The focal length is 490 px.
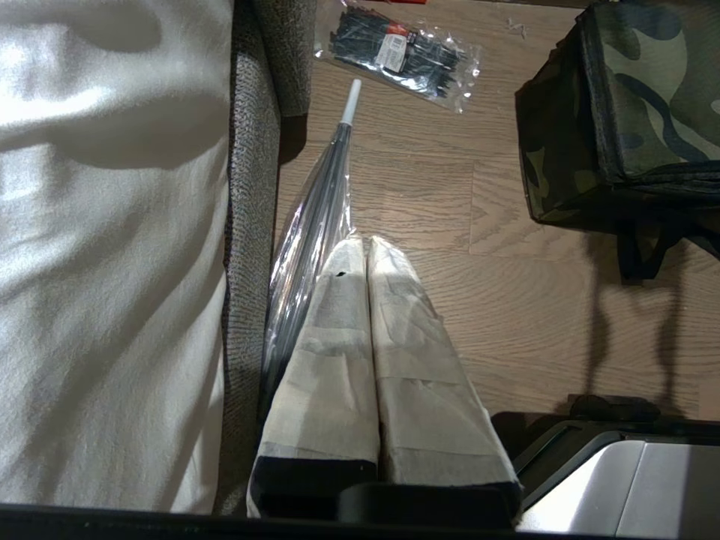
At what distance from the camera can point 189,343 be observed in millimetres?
251

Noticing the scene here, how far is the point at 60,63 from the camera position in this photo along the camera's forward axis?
13.5cm

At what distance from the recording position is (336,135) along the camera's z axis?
2.199 feet

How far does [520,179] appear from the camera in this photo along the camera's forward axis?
692mm

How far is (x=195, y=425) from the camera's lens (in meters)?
0.250

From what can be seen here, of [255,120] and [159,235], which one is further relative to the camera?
[255,120]

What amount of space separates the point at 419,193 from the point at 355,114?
0.143 metres

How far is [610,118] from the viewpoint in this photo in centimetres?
52.1

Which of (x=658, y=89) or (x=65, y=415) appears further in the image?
(x=658, y=89)

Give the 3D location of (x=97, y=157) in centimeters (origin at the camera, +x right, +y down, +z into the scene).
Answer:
(-8.8, -3.7, 15.4)

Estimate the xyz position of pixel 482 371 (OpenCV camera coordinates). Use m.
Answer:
(0.162, 0.137, 0.664)

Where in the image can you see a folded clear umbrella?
(317, 202)

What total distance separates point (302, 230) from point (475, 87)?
0.319m

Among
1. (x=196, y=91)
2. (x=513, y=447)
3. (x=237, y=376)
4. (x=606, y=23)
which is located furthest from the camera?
(x=513, y=447)

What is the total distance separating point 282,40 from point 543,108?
0.383m

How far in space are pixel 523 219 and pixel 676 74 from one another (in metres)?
0.229

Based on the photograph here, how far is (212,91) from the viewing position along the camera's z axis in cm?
25.9

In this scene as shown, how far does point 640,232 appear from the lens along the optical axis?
2.194 ft
